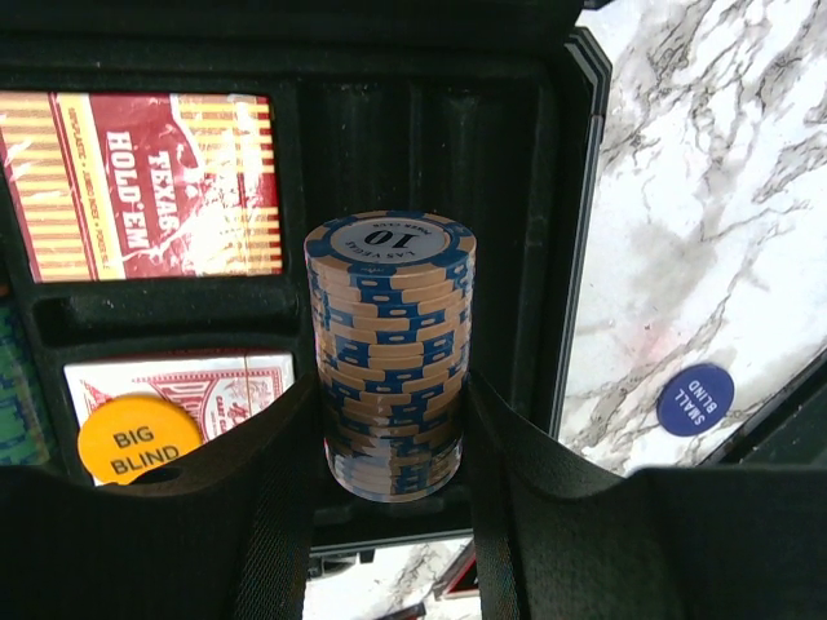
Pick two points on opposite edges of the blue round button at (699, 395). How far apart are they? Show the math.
True size ≈ 4.7 cm
Endpoints: (666, 429), (724, 371)
Size in pixels = sqrt((724 - 666)^2 + (429 - 371)^2) = 82 px
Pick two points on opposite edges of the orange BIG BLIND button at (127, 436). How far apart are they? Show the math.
True size ≈ 4.8 cm
Endpoints: (83, 460), (182, 409)
Size in pixels = sqrt((182 - 83)^2 + (460 - 409)^2) = 111 px
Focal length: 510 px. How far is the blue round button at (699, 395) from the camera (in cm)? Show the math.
Distance = focal length * true size / size in pixels = 510 * 4.7 / 82 = 29.2 cm
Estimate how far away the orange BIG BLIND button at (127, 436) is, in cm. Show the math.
Distance = focal length * true size / size in pixels = 510 * 4.8 / 111 = 22.1 cm
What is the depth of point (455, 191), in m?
0.217
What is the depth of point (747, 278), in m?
0.272
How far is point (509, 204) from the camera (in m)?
0.211
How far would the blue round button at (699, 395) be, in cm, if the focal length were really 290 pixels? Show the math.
Distance = focal length * true size / size in pixels = 290 * 4.7 / 82 = 16.6 cm
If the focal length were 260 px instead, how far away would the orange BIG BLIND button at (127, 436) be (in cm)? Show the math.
Distance = focal length * true size / size in pixels = 260 * 4.8 / 111 = 11.2 cm
